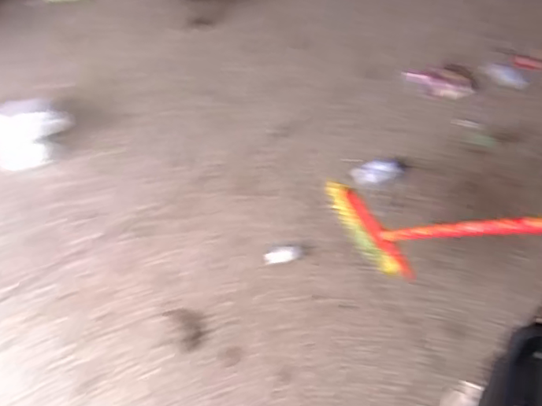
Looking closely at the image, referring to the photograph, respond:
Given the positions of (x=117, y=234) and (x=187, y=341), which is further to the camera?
(x=117, y=234)

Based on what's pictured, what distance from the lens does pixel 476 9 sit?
1.716 meters

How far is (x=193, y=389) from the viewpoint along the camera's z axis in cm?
136.9

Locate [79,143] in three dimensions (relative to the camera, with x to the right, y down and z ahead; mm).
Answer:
(-559, -188, 1821)

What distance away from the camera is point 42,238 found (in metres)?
1.684

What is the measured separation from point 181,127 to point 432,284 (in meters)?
0.924

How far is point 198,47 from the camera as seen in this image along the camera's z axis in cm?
194.0

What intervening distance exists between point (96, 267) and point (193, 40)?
0.848 meters

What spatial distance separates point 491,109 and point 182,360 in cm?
110.7

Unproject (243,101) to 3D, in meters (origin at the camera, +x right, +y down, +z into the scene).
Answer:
(-0.076, -0.325, 1.762)

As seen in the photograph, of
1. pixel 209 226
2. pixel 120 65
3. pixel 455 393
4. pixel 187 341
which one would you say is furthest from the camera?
pixel 120 65

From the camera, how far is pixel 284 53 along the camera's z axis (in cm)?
184.9

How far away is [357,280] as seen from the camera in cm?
139.1

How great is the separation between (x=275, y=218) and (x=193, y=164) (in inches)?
13.04

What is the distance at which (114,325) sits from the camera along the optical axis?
148.0 centimetres

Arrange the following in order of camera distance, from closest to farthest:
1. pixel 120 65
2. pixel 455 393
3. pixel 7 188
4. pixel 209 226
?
1. pixel 455 393
2. pixel 209 226
3. pixel 7 188
4. pixel 120 65

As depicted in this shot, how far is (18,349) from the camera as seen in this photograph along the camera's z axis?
153.3cm

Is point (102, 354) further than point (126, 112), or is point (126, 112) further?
point (126, 112)

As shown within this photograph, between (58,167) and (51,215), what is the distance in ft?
0.524

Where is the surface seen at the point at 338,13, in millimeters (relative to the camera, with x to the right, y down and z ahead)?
(249, -690, 1915)

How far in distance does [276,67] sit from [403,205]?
675 millimetres

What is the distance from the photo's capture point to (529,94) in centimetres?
153.6

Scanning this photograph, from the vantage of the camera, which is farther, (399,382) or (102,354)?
(102,354)
